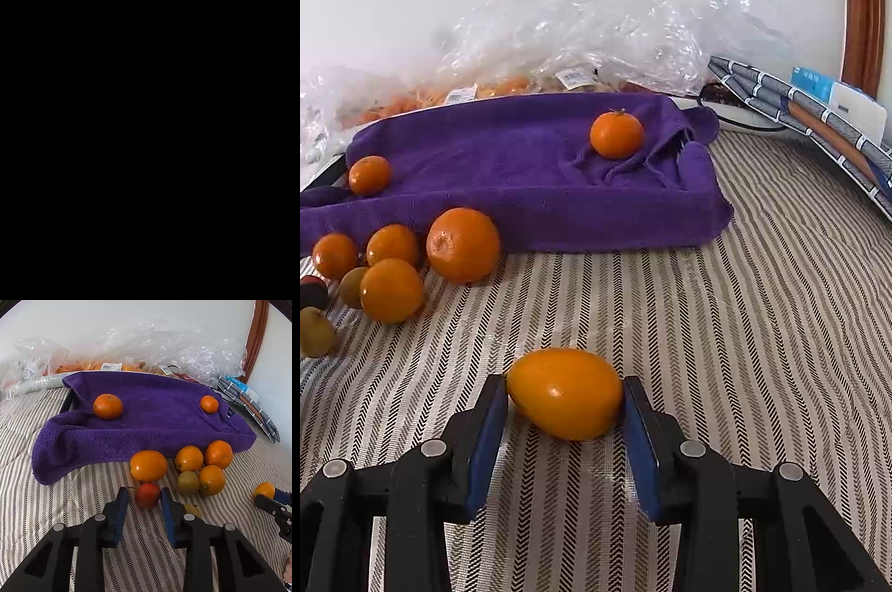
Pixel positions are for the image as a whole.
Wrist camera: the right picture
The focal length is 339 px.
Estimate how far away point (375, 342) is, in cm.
15.7
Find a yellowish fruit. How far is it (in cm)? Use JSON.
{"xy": [312, 332], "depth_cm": 14.3}
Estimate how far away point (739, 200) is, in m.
0.215
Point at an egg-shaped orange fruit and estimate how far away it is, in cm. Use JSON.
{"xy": [565, 394], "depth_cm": 9.9}
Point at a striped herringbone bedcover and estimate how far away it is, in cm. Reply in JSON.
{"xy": [748, 342], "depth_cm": 13.9}
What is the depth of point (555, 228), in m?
0.175
